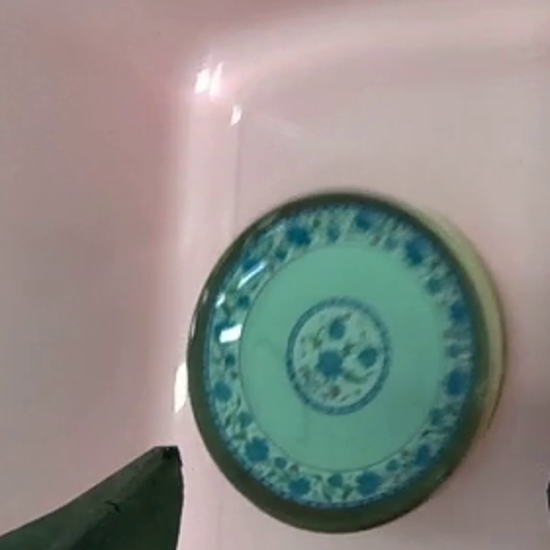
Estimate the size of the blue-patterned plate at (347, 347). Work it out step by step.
Physical span: about 15.0 cm
Edge pixels: (252, 499), (429, 222)
Span in the image = sqrt((429 - 252)^2 + (499 - 222)^2) = 329 px
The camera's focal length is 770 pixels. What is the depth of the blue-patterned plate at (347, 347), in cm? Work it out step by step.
Depth = focal length * physical span / span in the image = 770 * 15.0 / 329 = 35.1 cm
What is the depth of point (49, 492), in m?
0.377
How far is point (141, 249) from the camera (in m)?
0.425
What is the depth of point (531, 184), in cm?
36.6
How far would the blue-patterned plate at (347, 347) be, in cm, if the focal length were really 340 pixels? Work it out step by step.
Depth = focal length * physical span / span in the image = 340 * 15.0 / 329 = 15.5 cm
